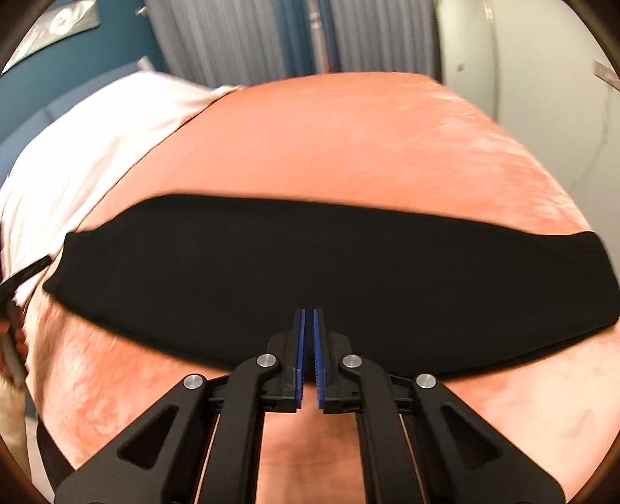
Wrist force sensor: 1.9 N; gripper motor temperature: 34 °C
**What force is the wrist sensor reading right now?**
The wrist force sensor reads 1.9 N.

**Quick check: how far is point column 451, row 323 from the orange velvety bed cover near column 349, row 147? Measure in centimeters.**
31.0 cm.

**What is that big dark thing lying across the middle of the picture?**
It's a piece of black fabric, possibly a folded garment.

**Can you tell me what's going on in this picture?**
A black gripper is reaching over a bed with an orange cover, where a piece of black fabric is laid out, with curtains and a pale wall or door behind.

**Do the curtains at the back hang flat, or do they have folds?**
They hang in vertical folds.

